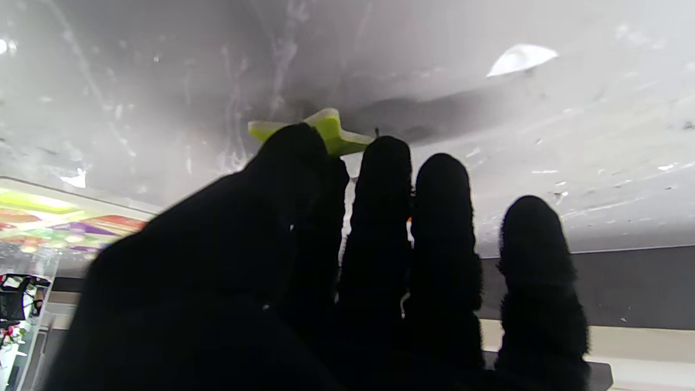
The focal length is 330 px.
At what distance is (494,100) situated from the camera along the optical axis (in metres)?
0.106

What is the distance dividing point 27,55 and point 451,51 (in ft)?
0.374

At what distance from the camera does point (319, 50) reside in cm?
8.5

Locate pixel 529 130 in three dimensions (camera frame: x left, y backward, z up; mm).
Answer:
(-68, -125, 24)

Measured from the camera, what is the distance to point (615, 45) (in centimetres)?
8.5

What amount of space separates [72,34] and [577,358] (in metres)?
0.166

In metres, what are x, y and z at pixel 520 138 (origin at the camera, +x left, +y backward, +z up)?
(-0.067, -0.130, 0.022)

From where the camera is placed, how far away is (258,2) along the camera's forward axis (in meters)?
0.071

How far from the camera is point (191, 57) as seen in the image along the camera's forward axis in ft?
0.284

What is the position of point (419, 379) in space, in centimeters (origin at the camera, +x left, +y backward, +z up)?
(-1.8, -8.2, -4.5)

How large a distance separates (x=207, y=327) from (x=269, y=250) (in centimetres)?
1.9

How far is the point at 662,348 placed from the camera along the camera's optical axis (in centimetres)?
34.9

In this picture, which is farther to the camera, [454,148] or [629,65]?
[454,148]

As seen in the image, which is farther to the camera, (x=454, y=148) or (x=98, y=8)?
(x=454, y=148)

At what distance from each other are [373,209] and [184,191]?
127mm

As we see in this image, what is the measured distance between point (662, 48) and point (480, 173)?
8.4cm

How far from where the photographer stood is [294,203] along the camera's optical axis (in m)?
0.078

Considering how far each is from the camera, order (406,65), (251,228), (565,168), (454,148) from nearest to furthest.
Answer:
(251,228) → (406,65) → (454,148) → (565,168)

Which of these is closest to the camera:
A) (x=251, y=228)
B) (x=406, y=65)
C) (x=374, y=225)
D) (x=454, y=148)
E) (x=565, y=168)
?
(x=251, y=228)

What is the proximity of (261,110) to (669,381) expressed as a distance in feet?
1.579

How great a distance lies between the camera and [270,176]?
2.99 inches

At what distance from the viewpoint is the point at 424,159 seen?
0.484 ft

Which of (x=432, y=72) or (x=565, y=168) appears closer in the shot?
(x=432, y=72)
